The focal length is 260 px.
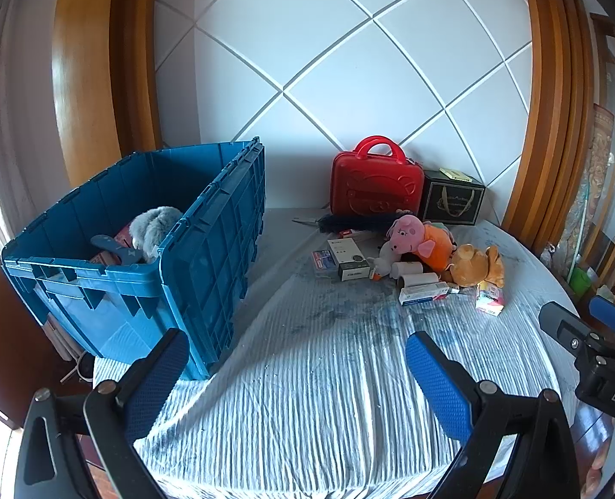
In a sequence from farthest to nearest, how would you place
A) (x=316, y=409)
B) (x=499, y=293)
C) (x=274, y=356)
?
(x=499, y=293) > (x=274, y=356) > (x=316, y=409)

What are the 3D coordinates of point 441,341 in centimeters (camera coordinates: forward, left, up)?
(50.2, -29.7, -19.9)

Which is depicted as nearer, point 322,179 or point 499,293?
point 499,293

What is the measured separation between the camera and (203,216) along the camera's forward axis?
31.2cm

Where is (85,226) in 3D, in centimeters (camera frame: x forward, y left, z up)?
(43.5, 49.6, 5.4)

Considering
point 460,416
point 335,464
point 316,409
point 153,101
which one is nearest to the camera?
point 460,416

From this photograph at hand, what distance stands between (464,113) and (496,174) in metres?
0.345

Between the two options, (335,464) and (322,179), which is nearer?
(335,464)

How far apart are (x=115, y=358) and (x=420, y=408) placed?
0.584m

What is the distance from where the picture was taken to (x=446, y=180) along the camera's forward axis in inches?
32.68

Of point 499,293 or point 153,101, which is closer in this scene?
point 499,293

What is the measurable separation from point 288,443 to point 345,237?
56.6cm

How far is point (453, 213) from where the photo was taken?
2.942ft

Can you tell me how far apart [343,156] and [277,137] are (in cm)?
23.6

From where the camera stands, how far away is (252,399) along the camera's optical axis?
1.300ft

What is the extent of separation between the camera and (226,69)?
67.7 centimetres

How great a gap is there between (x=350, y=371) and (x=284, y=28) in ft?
3.120

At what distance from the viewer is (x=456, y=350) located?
0.478 m

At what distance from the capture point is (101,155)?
628 mm

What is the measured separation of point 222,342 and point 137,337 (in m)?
0.135

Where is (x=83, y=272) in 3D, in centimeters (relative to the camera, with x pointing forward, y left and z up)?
(21.0, 24.3, -2.4)

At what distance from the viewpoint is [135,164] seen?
622mm

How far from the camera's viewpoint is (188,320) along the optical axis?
0.278 meters
